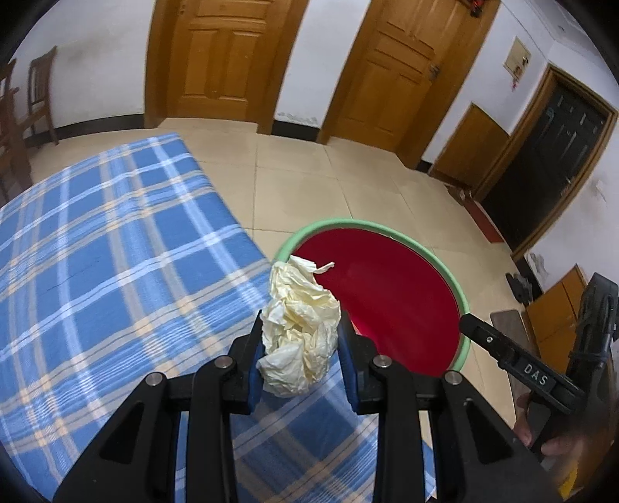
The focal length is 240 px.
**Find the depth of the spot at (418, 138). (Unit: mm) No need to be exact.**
1802

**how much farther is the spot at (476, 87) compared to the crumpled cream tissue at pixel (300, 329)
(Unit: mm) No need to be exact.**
1138

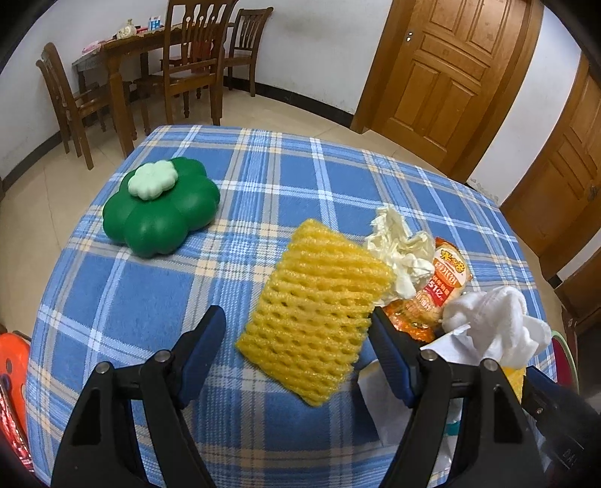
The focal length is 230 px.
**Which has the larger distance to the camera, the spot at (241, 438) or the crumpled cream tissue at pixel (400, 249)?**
crumpled cream tissue at pixel (400, 249)

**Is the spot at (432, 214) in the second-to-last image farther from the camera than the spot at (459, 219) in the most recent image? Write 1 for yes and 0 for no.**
1

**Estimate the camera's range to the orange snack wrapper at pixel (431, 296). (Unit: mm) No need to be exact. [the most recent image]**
137

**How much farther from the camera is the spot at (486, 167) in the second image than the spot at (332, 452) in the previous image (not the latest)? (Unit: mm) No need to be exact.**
1036

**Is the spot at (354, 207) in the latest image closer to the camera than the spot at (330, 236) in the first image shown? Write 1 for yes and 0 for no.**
1

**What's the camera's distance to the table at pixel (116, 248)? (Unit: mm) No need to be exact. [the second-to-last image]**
164

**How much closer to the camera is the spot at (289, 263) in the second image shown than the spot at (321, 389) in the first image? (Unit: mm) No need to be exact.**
33

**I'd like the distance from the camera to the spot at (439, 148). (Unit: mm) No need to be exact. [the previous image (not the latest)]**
1797

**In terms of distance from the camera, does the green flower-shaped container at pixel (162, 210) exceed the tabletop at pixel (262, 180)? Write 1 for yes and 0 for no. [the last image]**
0

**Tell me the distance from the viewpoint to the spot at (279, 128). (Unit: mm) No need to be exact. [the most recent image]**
1432

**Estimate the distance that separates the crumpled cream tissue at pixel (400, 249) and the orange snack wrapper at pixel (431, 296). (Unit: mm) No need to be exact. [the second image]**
45

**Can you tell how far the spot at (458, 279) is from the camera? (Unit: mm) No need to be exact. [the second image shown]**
146

